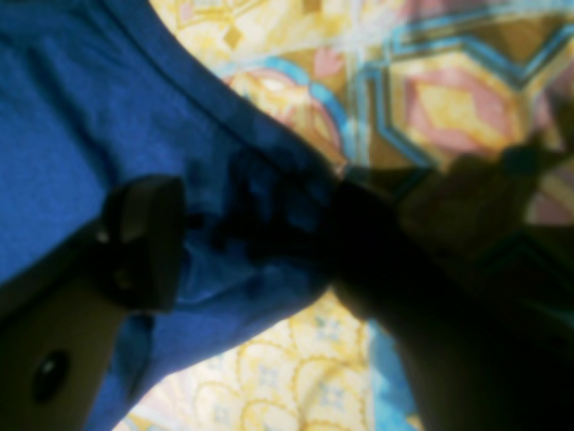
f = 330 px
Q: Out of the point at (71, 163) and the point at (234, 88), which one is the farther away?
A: the point at (71, 163)
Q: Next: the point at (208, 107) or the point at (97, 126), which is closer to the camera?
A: the point at (208, 107)
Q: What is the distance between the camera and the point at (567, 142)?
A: 85 millimetres
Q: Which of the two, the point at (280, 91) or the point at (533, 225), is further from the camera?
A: the point at (280, 91)
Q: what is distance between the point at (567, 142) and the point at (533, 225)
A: 21 millimetres
